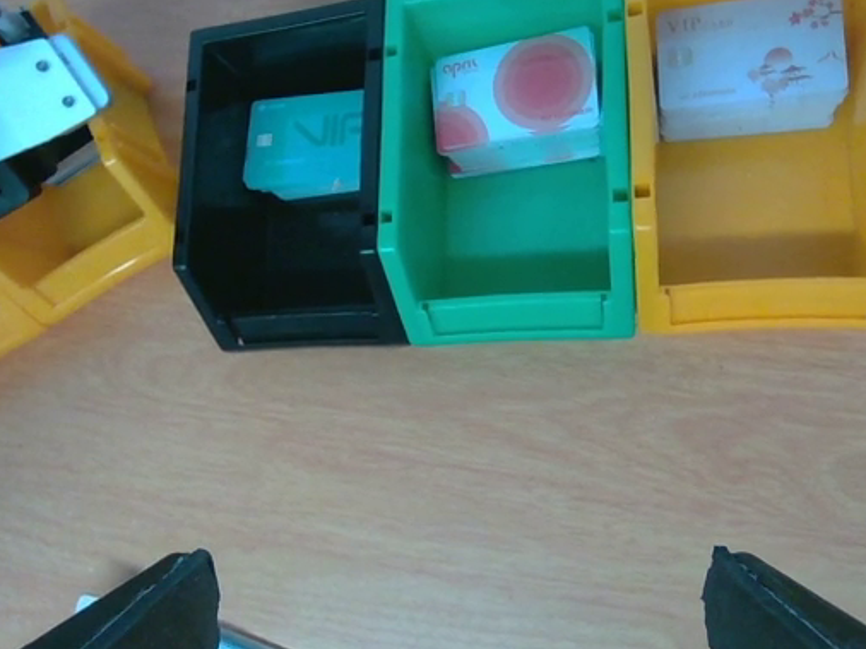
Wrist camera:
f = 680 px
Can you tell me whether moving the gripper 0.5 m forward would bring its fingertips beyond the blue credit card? yes
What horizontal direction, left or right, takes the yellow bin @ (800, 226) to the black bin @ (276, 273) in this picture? left
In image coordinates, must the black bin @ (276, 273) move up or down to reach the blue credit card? up
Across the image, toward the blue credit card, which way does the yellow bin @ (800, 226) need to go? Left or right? left
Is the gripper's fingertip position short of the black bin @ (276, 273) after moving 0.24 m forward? yes
